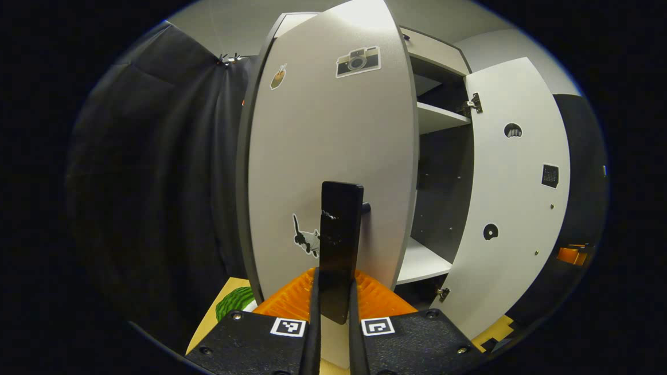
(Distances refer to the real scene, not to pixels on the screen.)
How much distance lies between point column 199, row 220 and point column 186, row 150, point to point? Estimated: 38.2cm.
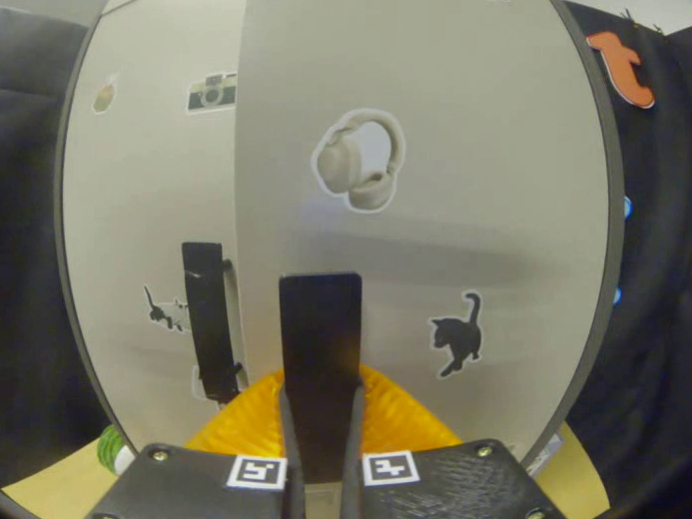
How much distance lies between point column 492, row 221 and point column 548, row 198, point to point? Estimated: 4.0cm.
